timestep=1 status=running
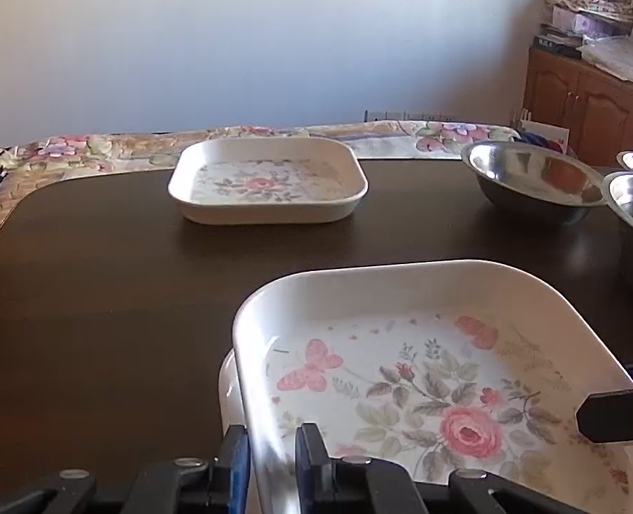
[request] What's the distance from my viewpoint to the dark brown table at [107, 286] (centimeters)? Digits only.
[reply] 30.3
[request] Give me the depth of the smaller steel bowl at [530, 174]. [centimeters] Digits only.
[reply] 43.3
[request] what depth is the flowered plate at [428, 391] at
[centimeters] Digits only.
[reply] 19.9
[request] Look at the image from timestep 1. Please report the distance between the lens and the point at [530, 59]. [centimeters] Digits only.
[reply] 216.5
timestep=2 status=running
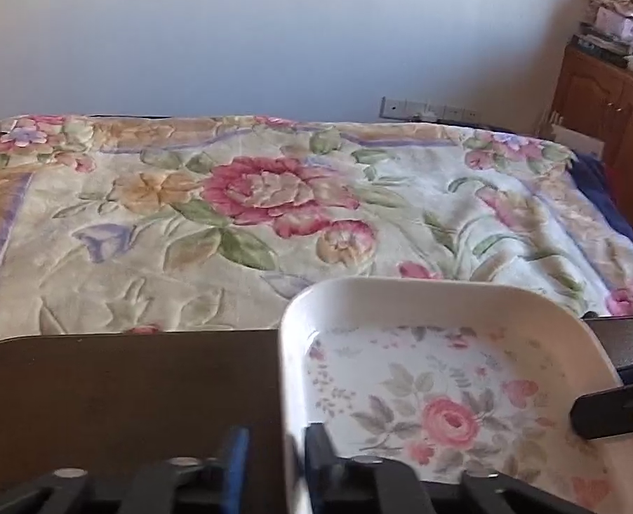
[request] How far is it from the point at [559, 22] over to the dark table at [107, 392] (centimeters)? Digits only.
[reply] 224.6
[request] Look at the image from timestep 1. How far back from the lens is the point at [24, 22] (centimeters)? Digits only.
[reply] 173.3
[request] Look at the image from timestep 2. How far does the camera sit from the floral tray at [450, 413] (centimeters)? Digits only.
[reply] 20.0
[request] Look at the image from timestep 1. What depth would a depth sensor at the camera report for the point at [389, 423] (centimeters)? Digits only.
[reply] 18.4
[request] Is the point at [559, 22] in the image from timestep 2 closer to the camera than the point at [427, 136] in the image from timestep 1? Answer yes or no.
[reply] No
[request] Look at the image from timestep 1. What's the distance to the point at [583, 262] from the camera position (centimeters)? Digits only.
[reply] 35.4
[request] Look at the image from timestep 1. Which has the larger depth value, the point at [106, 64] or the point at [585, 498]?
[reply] point at [106, 64]
